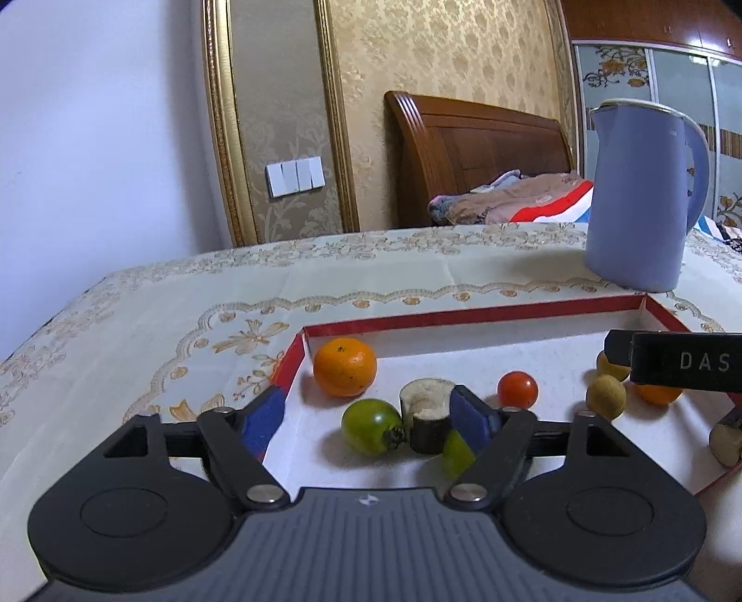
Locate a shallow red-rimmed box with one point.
[464, 317]
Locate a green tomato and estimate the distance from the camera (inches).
[371, 426], 7.2 inches
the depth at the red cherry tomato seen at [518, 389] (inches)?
It's about 7.8 inches away.
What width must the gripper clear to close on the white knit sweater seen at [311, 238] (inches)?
I can't find the white knit sweater in this picture.
